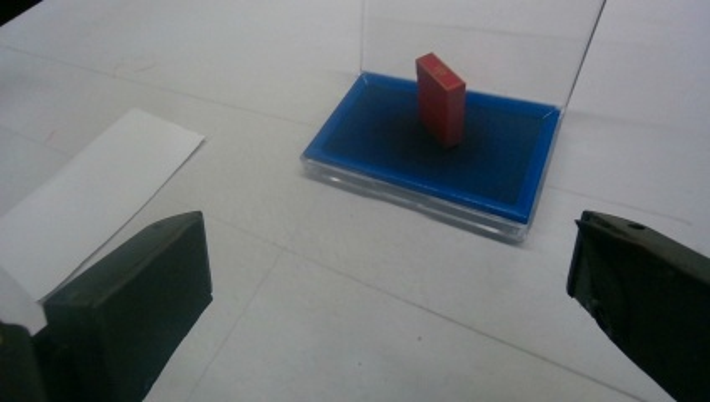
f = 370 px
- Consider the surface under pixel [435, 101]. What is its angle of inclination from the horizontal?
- 90 deg
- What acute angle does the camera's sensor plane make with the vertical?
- 54 deg
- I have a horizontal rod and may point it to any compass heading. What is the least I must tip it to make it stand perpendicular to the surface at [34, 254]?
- 89 deg
